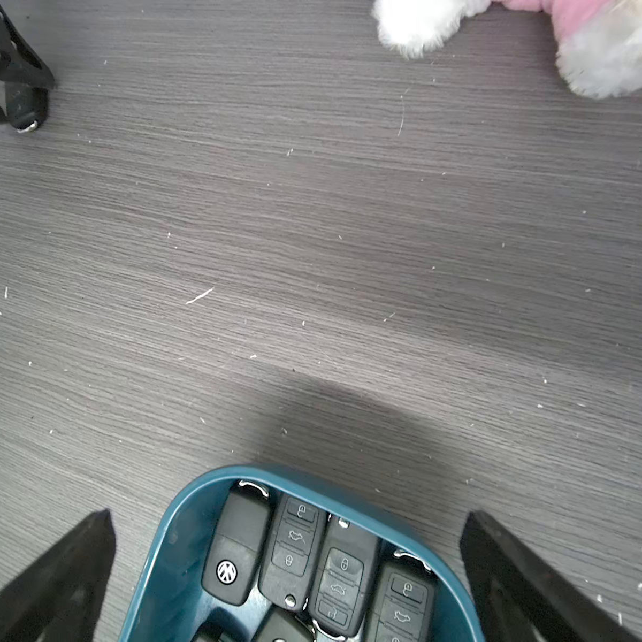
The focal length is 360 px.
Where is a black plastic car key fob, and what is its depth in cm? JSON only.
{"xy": [405, 594], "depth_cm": 19.5}
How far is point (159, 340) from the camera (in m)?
0.281
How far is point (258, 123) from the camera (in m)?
0.286
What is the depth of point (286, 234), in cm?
26.7
